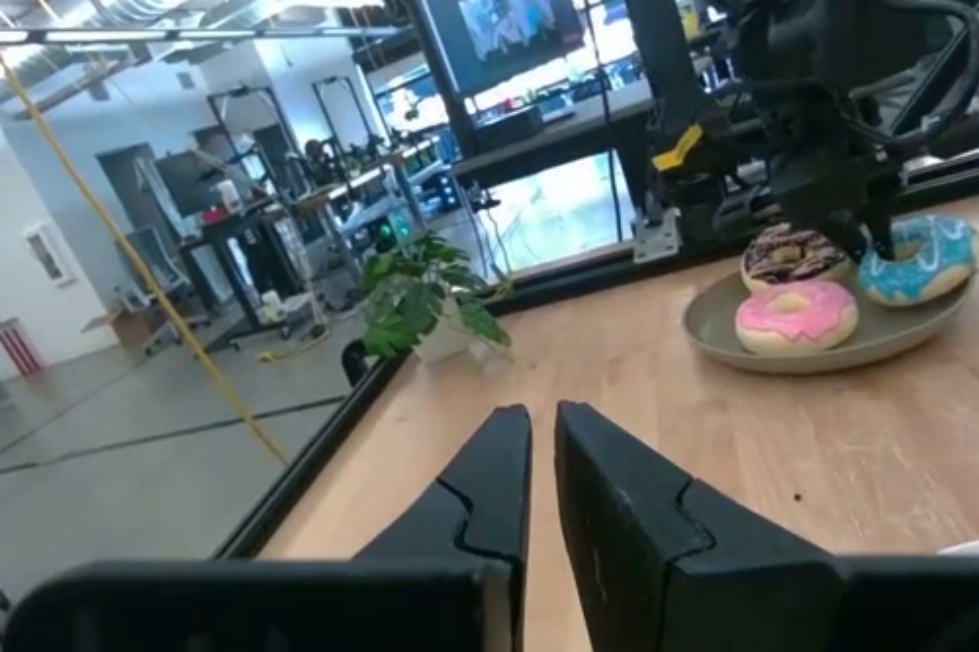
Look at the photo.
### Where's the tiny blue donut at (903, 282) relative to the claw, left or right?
right

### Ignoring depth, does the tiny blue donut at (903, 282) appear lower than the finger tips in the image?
no

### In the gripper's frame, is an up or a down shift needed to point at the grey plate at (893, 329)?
down

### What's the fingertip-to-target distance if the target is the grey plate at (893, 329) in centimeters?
41.7

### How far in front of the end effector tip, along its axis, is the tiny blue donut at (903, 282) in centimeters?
31.8

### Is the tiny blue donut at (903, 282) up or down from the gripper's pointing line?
down

